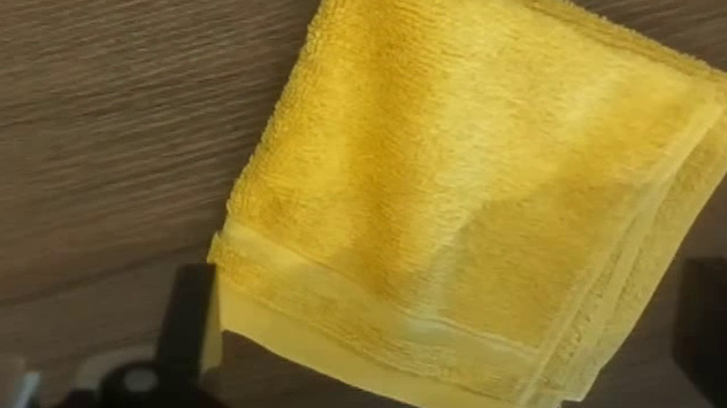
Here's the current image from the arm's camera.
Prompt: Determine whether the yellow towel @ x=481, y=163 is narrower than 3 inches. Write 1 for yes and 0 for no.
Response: 0

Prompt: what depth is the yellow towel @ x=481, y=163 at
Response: 13.3 inches.

